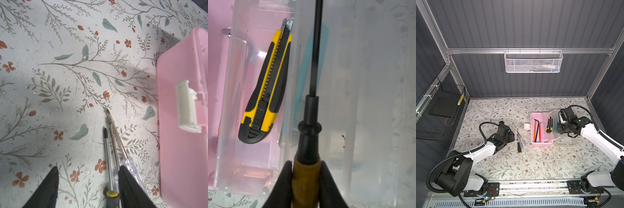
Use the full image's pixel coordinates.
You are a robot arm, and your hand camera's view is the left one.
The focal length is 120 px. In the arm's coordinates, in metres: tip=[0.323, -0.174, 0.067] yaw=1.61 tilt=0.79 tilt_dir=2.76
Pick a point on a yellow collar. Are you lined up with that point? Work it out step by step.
Yellow collar: pixel (112, 194)
Spot straight below the gripper: (70, 161)
Offset right in the image ~ 0.051 m
Offset up in the image ~ -0.036 m
Image right, in the arm's axes = (cos(yaw), sin(yaw)) = (cos(1.61), sin(1.61)) = (-0.039, 0.999)
Image up, in the arm's axes = (-sin(yaw), cos(yaw)) = (-0.999, -0.039)
Move = offset right * image right + offset up * image up = 0.051 * (-0.039, 0.999) + (-0.036) * (-0.999, -0.039) = (0.034, 0.052) m
Target = tip + move = (0.323, -0.174) + (0.034, 0.052) = (0.357, -0.122) m
Distance to move = sqrt(0.034**2 + 0.052**2) = 0.062 m
Lined up (within 0.02 m)? 0.062 >= 0.02, so no
